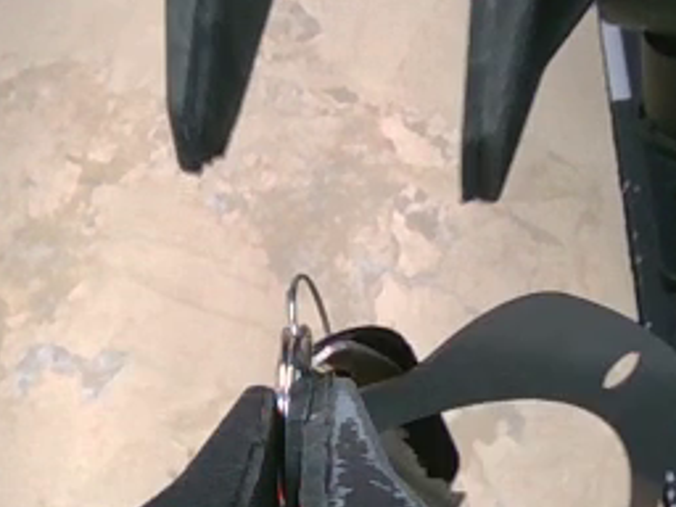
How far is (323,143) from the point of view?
60.6 cm

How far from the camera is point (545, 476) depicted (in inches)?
17.61

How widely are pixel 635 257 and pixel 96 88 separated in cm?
34.7

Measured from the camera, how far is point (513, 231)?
0.54 m

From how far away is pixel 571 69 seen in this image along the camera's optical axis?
0.60 m

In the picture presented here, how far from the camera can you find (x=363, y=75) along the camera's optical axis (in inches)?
25.20

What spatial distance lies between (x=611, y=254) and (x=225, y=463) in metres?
0.42

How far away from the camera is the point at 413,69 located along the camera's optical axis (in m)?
0.63

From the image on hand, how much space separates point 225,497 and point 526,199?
459 millimetres

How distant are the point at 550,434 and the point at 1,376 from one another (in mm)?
261

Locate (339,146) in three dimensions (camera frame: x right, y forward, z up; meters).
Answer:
(0.001, 0.604, 0.057)

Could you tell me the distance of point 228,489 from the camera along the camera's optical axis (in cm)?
10.5

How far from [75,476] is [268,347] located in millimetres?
101

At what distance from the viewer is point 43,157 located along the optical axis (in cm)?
65.2

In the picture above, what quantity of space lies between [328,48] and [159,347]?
0.22m

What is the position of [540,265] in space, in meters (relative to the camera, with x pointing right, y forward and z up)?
(0.093, 0.519, -0.005)

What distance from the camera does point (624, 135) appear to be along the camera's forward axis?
55.5 cm

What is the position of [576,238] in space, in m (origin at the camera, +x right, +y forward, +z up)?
(0.111, 0.524, 0.007)
